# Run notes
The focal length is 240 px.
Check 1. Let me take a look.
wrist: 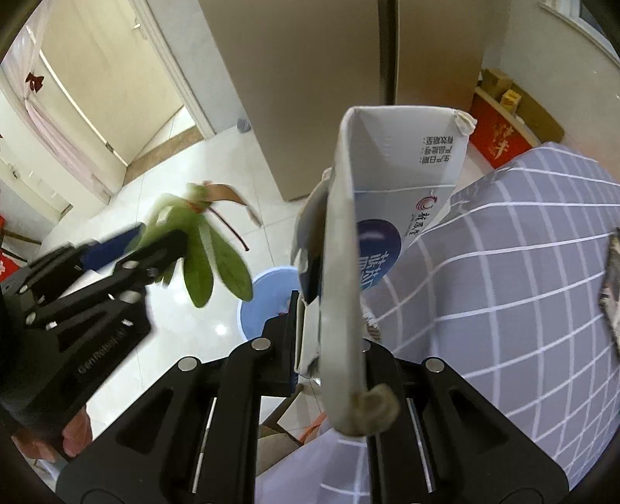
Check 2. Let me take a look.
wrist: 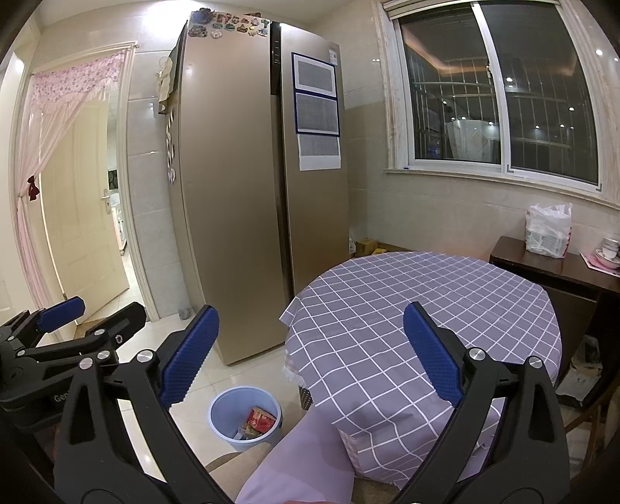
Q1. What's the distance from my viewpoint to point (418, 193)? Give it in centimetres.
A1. around 140.4 cm

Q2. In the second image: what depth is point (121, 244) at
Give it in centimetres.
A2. around 296.1 cm

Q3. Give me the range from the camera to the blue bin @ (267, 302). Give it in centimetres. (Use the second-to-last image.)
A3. around 71.2 cm

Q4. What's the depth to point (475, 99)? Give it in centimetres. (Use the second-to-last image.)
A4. around 79.4 cm

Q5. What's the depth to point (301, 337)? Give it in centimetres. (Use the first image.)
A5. around 8.5 cm

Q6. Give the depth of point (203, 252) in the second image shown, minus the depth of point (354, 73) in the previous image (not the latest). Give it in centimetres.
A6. 36.0 cm

